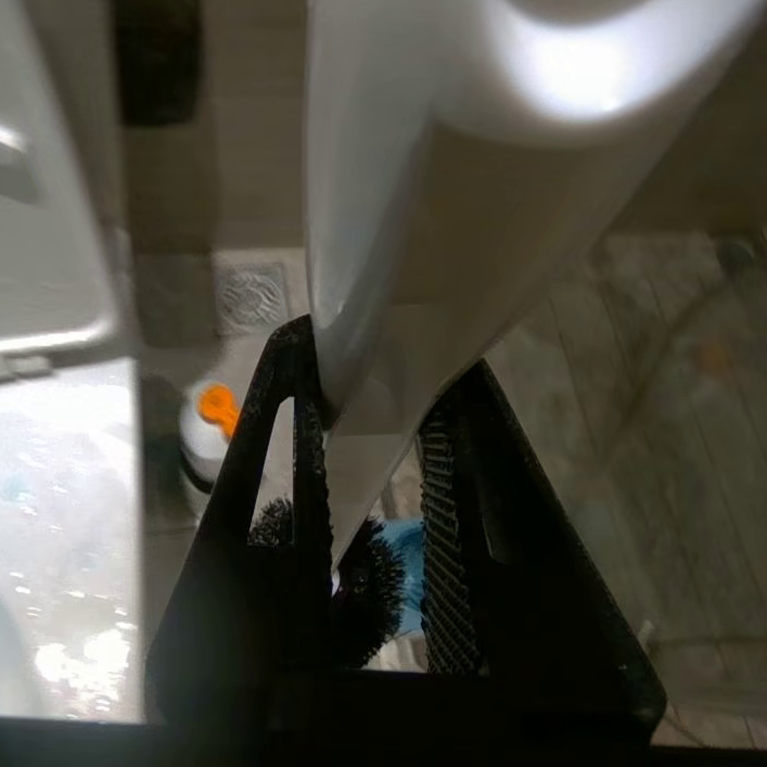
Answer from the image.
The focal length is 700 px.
**Question:** Provide the 3D position vector of the floor drain in the camera's frame, axes x right, y up, z backward, in centimeters.
**Answer:** -6.9, 12.1, -93.6

